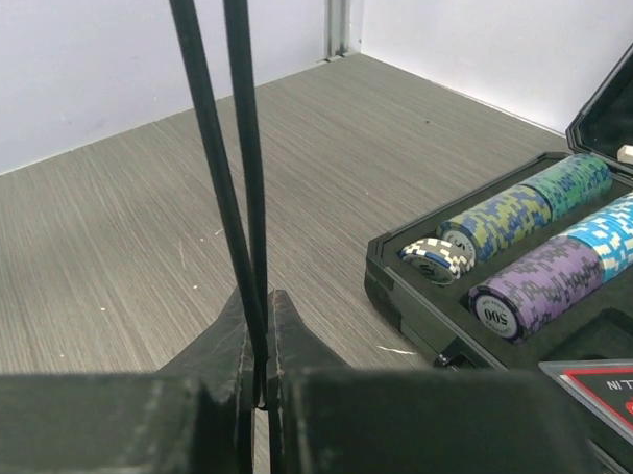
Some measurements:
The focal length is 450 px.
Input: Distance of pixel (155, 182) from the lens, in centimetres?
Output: 46.2 centimetres
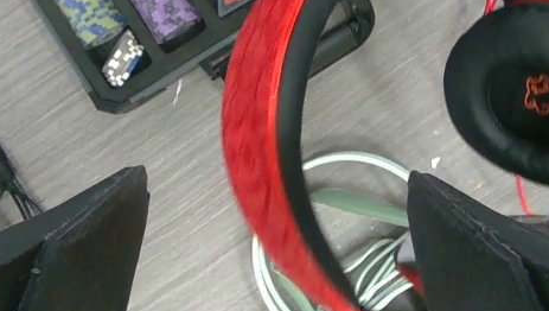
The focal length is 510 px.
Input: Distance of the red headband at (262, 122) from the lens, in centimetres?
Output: 15.2 centimetres
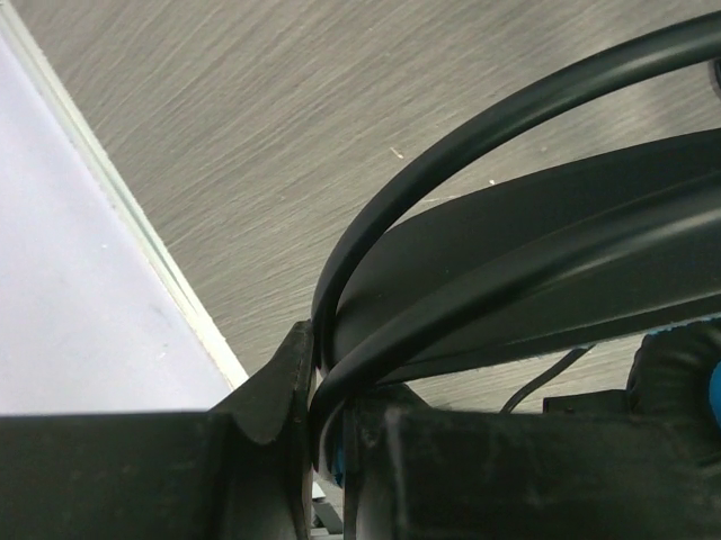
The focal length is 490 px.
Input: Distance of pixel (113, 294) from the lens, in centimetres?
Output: 48.6 centimetres
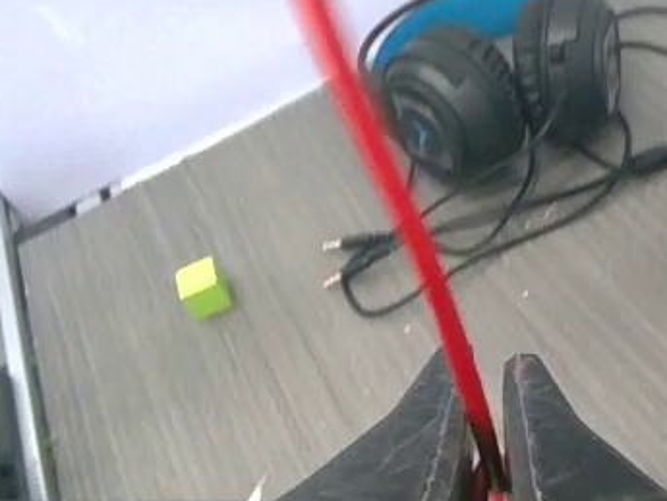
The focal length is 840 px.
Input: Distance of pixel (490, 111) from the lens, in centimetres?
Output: 49.8 centimetres
